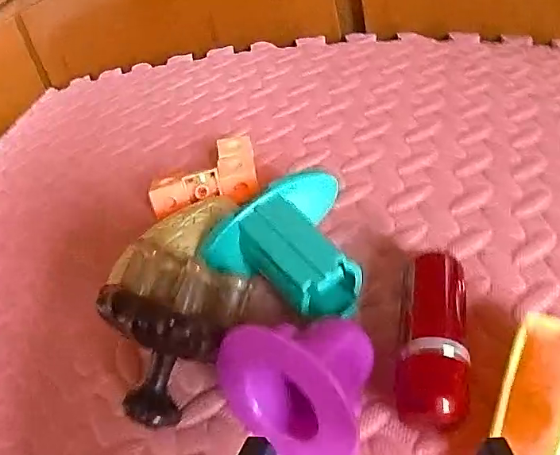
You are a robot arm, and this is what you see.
### Depth comparison between the spot at <84, 175> and the spot at <511, 256>: which is farther?
the spot at <84, 175>

### Depth comparison between the spot at <253, 93> and the spot at <134, 194>: which is farther?
the spot at <253, 93>

### Depth comparison between the spot at <286, 129> and the spot at <75, 331>: which is farther?
the spot at <286, 129>

### The spot at <318, 83> — depth?
0.366 metres

### What is the distance between the spot at <253, 93> and the spot at <134, 194>, measured point to point?
0.127 metres

### If I drew a straight line from the spot at <84, 175> to the spot at <286, 129>, how long would it be?
0.157 metres

